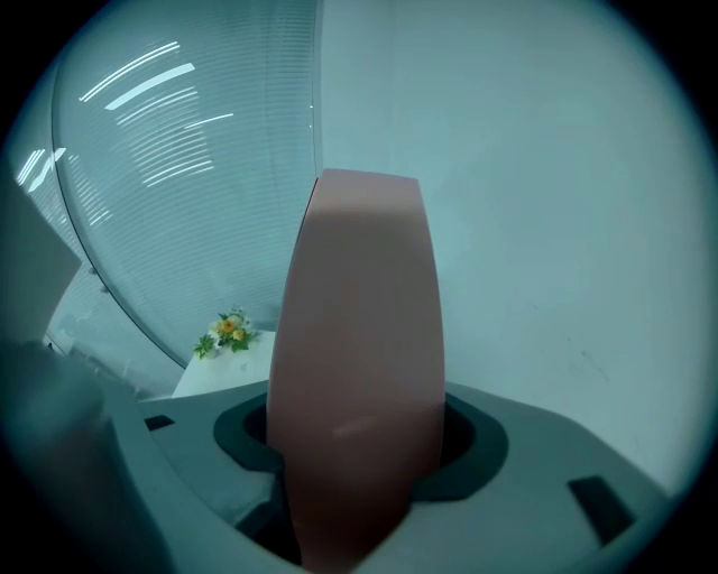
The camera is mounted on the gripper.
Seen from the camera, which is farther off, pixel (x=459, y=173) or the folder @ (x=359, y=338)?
Pixel (x=459, y=173) sits farther back.
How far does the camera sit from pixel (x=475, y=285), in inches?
Its depth is about 16.1 in.
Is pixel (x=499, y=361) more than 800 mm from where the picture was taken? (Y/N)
N
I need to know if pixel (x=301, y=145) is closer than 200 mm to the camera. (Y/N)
N
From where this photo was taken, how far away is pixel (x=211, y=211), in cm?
It's about 47.1 cm away.
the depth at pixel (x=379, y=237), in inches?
3.2 in from the camera.
